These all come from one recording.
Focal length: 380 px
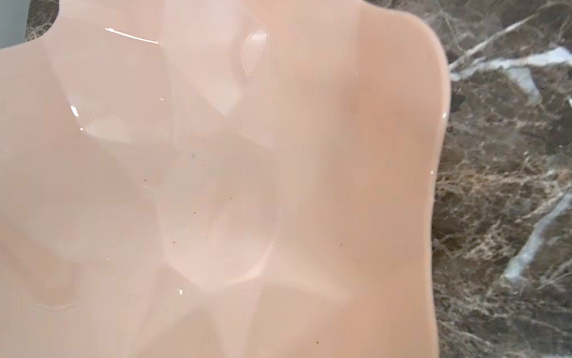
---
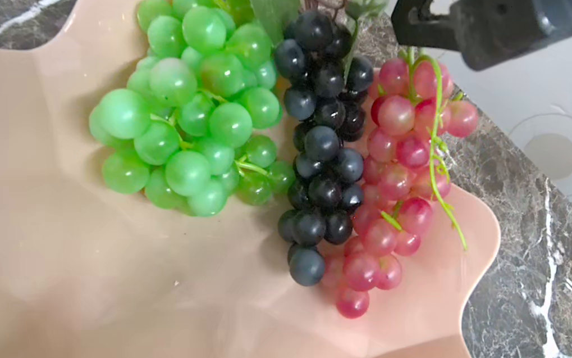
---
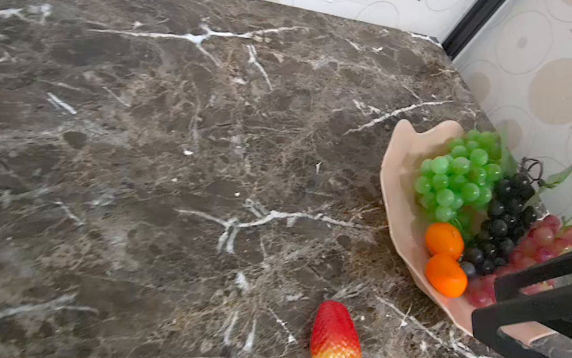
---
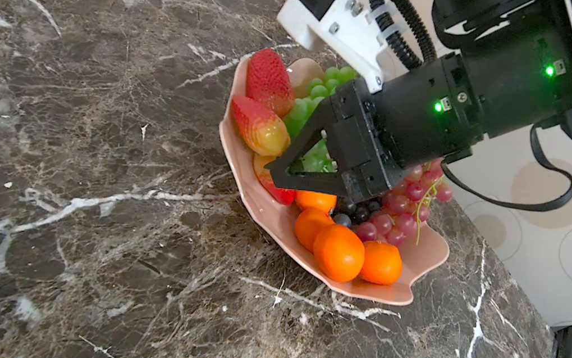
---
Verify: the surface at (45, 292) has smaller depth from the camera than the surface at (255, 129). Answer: Yes
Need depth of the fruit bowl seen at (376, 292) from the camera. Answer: 28.7 cm
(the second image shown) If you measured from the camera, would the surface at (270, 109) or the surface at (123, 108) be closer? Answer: The surface at (123, 108)
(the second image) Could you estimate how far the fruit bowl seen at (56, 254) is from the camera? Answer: 16.3 cm
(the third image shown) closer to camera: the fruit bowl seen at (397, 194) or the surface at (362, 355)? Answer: The surface at (362, 355)
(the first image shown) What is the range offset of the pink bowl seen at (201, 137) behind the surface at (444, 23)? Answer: 5.0 cm
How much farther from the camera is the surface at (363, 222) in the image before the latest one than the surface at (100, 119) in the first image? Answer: 16.5 cm
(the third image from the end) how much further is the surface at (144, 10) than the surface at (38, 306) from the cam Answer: 5.3 cm
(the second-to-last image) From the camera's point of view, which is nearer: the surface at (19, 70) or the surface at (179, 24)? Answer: The surface at (19, 70)
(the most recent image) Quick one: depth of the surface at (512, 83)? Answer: 19.2 cm
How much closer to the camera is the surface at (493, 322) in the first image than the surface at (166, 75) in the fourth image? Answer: 23.1 cm
